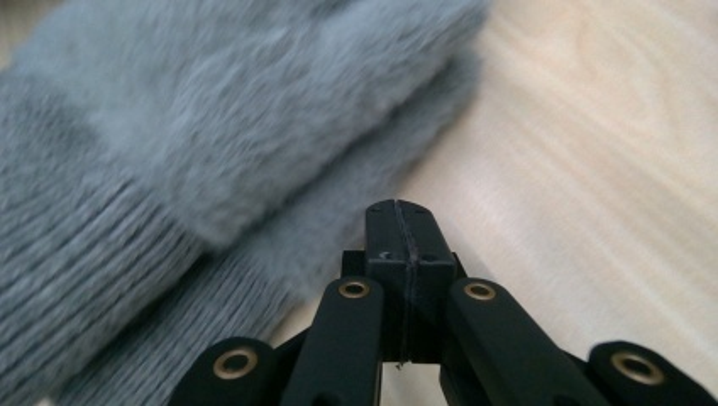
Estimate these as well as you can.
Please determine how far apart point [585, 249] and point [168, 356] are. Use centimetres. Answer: About 12.7 centimetres.
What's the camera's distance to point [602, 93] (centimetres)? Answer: About 13.9 centimetres.
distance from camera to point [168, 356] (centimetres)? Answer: About 9.7 centimetres.
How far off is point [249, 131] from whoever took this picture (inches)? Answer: About 4.9 inches.
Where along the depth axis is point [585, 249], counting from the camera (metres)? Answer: About 0.117 metres.
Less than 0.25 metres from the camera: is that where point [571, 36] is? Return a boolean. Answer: True
